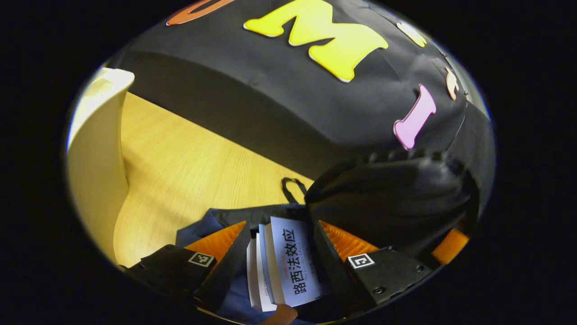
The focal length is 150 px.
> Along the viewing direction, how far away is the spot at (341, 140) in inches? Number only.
16.1
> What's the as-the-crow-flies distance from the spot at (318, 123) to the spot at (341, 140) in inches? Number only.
3.9
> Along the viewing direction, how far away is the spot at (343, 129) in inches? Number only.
15.2
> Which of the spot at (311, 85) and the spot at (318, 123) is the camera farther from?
spot at (318, 123)
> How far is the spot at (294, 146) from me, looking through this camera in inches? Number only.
16.7
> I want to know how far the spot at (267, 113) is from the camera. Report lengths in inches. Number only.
13.7
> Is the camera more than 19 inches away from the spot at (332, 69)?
no
